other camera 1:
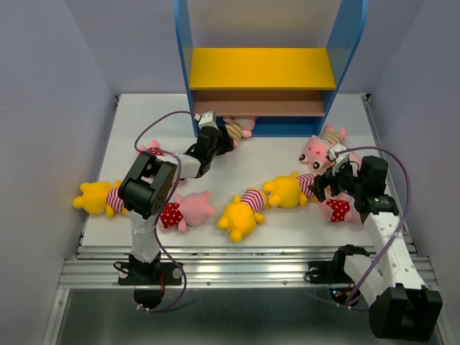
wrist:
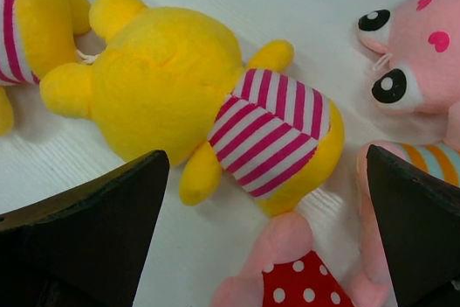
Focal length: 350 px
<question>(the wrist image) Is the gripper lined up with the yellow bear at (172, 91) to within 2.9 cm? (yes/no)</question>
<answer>no</answer>
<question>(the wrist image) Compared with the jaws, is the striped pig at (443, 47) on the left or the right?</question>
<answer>right</answer>
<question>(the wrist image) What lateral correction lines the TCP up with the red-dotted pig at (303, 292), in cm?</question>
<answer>right by 2.1 cm</answer>
